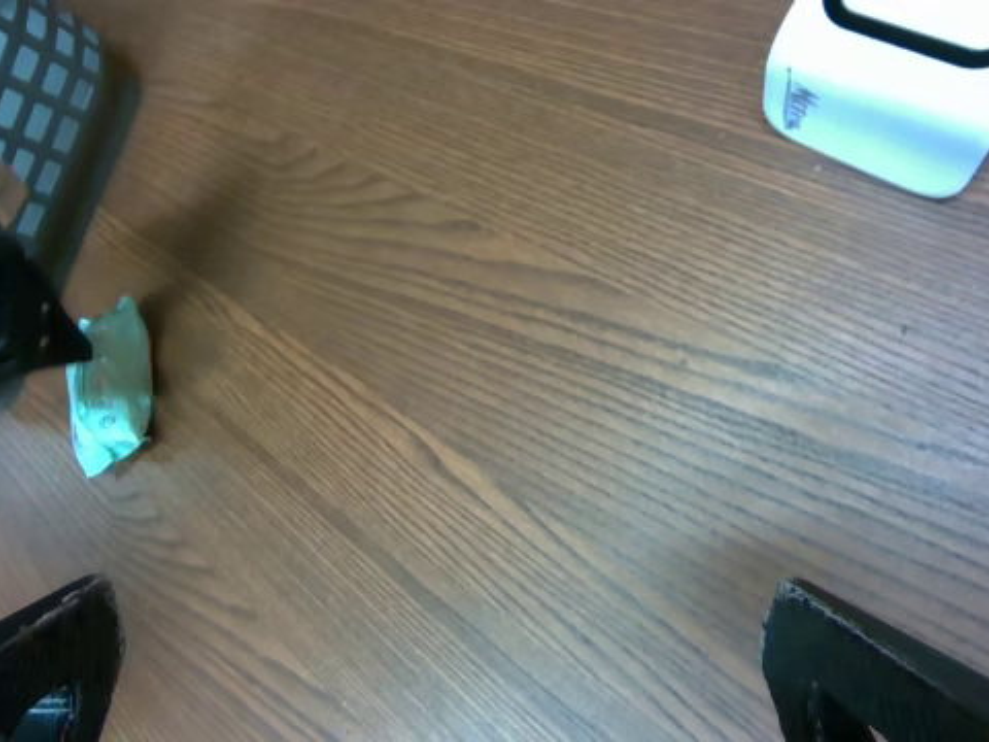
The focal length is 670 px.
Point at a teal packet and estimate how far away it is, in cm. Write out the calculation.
Position in the image: (108, 380)
Edge pixels: (104, 315), (115, 461)
Span in the image = sqrt((115 - 104)^2 + (461 - 315)^2) = 146 px
Physical span: about 10.6 cm
Depth = focal length * physical span / span in the image = 670 * 10.6 / 146 = 48.6 cm
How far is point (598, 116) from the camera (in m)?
0.36
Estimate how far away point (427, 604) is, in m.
0.37
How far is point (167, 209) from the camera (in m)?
0.53
